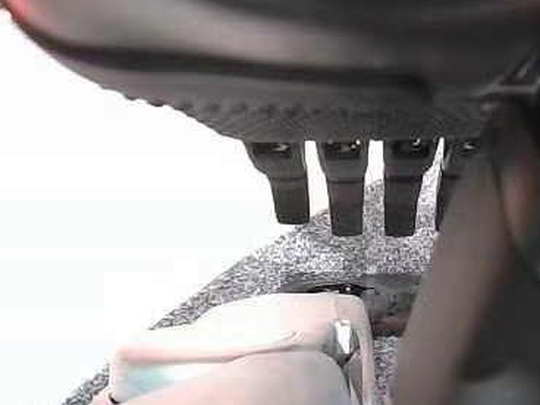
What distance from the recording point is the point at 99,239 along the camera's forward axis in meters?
0.505

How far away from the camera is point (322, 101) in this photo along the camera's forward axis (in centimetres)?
6.8

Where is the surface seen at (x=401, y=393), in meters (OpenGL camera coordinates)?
(0.022, -0.033, -0.071)

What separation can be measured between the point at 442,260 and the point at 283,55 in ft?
0.118

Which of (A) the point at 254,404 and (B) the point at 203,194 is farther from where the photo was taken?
(B) the point at 203,194

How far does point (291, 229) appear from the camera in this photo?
1.575ft

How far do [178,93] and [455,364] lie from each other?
0.057 meters

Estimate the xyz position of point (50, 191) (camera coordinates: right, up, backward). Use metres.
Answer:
(-0.222, 0.008, -0.521)

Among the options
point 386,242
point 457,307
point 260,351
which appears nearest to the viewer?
point 457,307

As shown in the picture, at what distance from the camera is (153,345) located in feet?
0.532

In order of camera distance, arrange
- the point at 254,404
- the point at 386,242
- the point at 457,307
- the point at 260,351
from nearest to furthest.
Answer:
the point at 457,307
the point at 254,404
the point at 260,351
the point at 386,242

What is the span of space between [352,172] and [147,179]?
15.14 inches

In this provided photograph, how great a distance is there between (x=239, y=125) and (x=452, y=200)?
0.142 feet

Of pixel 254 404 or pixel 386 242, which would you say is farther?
pixel 386 242

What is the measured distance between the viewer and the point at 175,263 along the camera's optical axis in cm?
49.0

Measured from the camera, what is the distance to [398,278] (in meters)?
0.443

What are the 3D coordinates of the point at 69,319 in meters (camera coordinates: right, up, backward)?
(-0.199, -0.121, -0.490)

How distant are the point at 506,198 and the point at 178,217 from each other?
0.467 m

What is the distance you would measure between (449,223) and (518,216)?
0.016m

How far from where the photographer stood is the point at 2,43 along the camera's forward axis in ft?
1.853

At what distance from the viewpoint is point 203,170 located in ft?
1.663

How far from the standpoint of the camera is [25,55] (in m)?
0.558

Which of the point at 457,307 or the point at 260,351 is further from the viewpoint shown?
the point at 260,351
